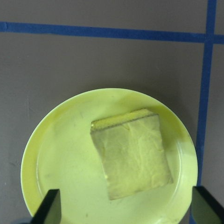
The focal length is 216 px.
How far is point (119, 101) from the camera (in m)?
0.226
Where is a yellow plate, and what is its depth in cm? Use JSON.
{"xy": [56, 154], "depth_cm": 23.3}
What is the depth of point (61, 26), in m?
0.220
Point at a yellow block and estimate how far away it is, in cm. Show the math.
Pixel: (130, 158)
Edge pixels: (121, 114), (141, 191)
Size in pixels = √((141 − 121)² + (191 − 114)²) = 80 px
True size ≈ 7.8 cm
Depth = focal length × true size / size in pixels = 216 × 7.8 / 80 = 21.1 cm
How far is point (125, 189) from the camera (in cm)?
20.7
